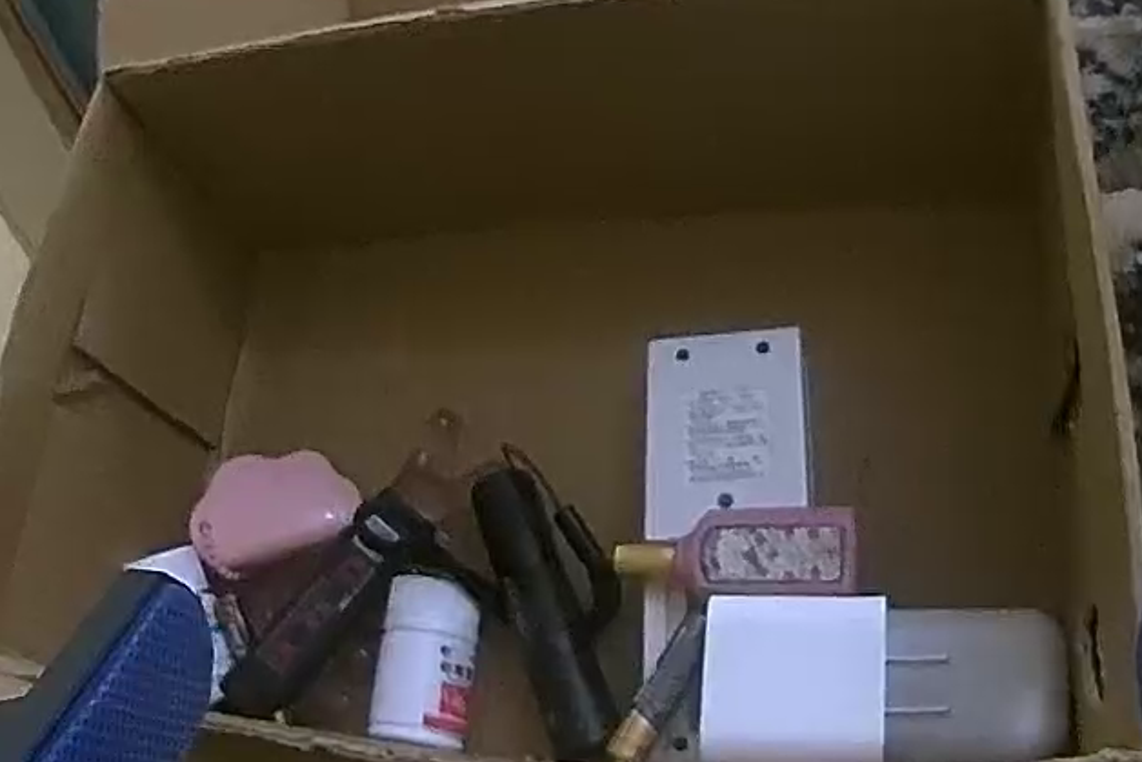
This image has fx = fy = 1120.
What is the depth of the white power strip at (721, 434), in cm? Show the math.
Actual size ≈ 4.5 cm
Endpoints: (644, 439), (806, 429)
Apparent size = √((806 − 644)² + (439 − 429)²) = 162 px
Distance from the camera = focal length × actual size / apparent size = 1120 × 4.5 / 162 = 31.1 cm
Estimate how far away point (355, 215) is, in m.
0.376
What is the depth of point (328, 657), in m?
0.298
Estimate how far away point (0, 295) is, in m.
1.356
